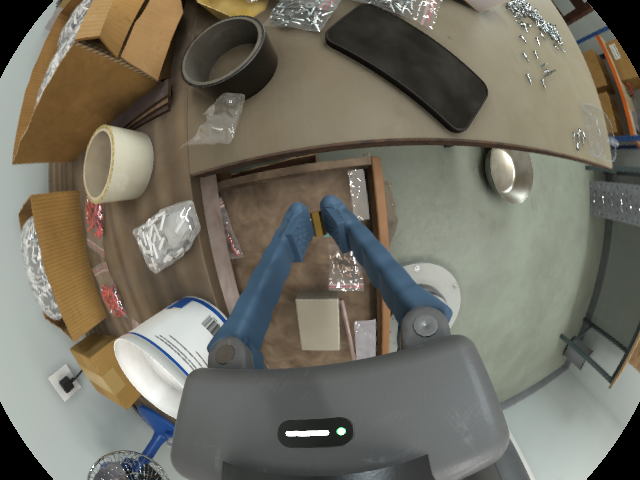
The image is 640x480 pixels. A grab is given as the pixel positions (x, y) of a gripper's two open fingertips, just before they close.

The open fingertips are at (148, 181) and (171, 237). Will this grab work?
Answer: No

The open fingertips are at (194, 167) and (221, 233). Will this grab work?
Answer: No

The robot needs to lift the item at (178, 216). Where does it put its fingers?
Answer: [[156, 205], [181, 265]]

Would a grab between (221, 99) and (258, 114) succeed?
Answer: No

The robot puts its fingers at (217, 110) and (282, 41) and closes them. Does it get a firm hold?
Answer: Yes

